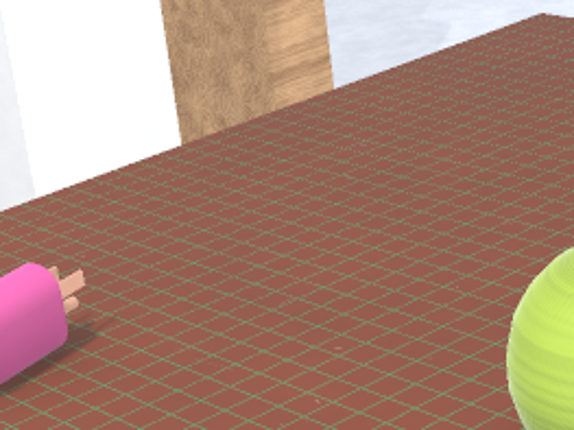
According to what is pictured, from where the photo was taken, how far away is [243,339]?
28.37 inches

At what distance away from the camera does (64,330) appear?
72.4cm

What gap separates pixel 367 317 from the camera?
0.73m

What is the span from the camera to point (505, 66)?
40.05 inches

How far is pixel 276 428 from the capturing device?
0.65 metres

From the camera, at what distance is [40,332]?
2.338ft

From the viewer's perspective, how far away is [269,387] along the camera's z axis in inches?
26.69
